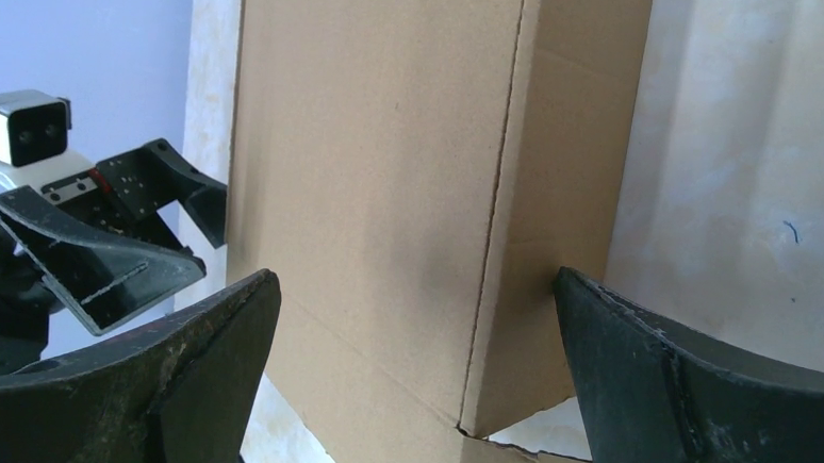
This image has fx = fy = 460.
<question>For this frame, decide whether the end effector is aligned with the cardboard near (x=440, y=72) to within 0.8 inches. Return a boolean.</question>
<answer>false</answer>
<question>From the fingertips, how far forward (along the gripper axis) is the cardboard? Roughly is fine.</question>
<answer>2 inches</answer>
